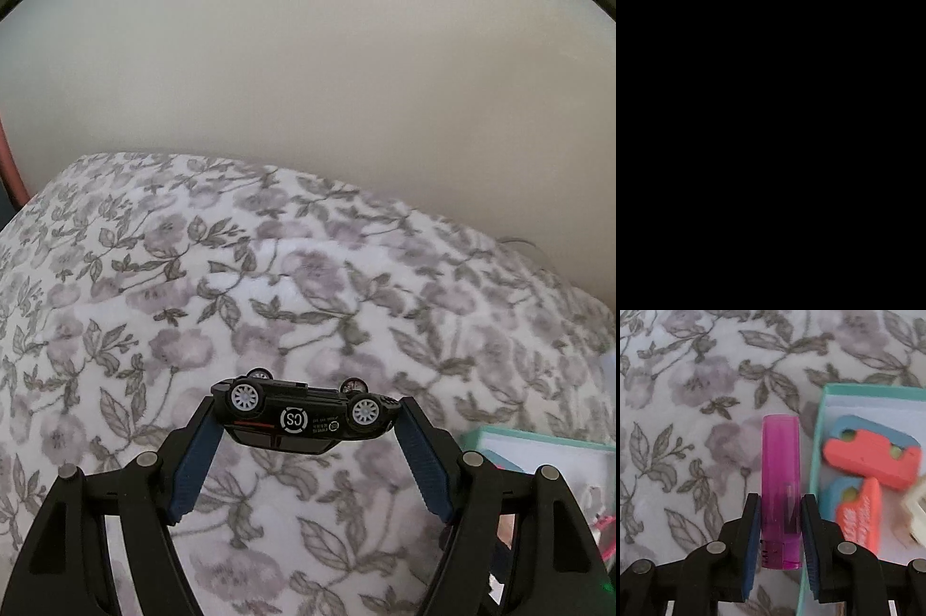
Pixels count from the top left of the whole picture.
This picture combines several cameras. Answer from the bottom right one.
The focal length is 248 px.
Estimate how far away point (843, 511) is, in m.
0.151
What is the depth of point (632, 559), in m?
0.182
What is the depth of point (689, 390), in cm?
23.3
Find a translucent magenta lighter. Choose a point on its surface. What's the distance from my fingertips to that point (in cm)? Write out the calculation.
Where the fingertips would meet: at (779, 503), depth ≈ 12.9 cm
Translucent magenta lighter: at (780, 458), depth ≈ 12.5 cm
Forward = object depth − fingertip depth = 12.5 − 12.9 = -0.4 cm
Right of the fingertips ≈ 0.0 cm
Down from the fingertips ≈ -2.5 cm
Distance = √(forward² + right² + down²) = √((-0.4)² + 0.0² + (-2.5)²) = 2.5 cm
